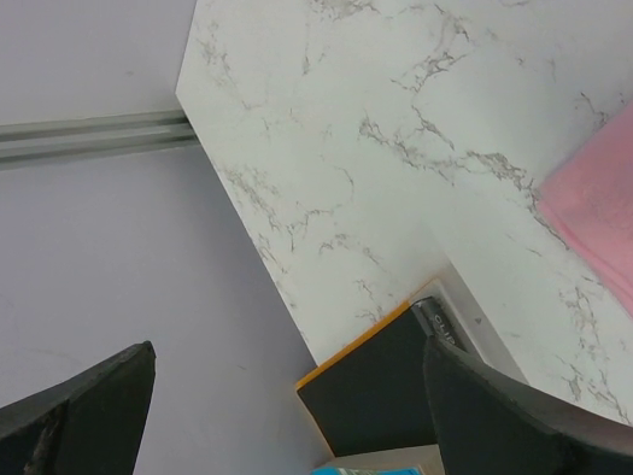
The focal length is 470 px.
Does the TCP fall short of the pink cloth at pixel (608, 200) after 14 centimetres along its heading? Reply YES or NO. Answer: NO
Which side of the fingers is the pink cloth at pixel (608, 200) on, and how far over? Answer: Right 14.0 centimetres
